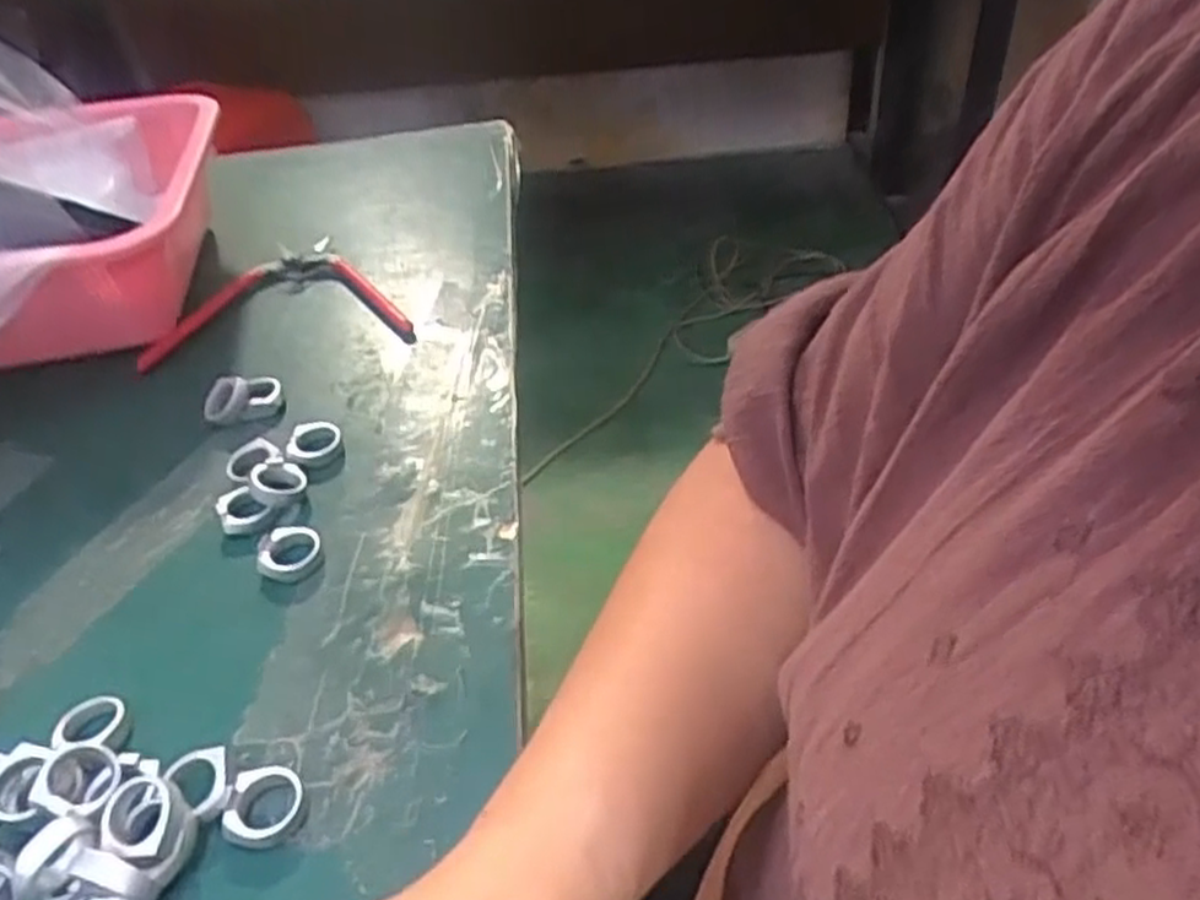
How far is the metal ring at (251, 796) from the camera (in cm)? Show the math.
Edges: (223, 810), (306, 810)
True size ≈ 2.8 cm
Size in the image = 306 − 223 = 83 px
Focal length ≈ 920 px
Distance = focal length × true size / size in the image = 920 × 2.8 / 83 = 31.0 cm
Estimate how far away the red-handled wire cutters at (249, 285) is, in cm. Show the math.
Edges: (138, 355), (414, 324)
True size ≈ 16.7 cm
Size in the image = √((414 − 138)² + (355 − 324)²) = 278 px
Distance = focal length × true size / size in the image = 920 × 16.7 / 278 = 55.3 cm
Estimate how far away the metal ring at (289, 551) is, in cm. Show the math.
Edges: (257, 553), (322, 553)
True size ≈ 2.8 cm
Size in the image = 322 − 257 = 65 px
Distance = focal length × true size / size in the image = 920 × 2.8 / 65 = 39.6 cm
